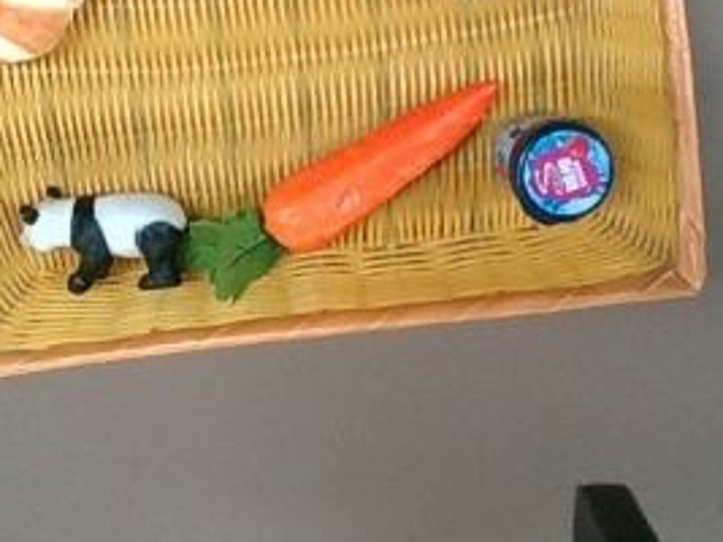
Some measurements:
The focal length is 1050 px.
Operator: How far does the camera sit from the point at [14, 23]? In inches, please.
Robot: 20.4 inches, roughly.
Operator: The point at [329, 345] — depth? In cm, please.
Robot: The camera is 60.8 centimeters from the point at [329, 345].
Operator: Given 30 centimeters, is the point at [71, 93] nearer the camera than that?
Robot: No
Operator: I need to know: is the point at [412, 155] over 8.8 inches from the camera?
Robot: Yes
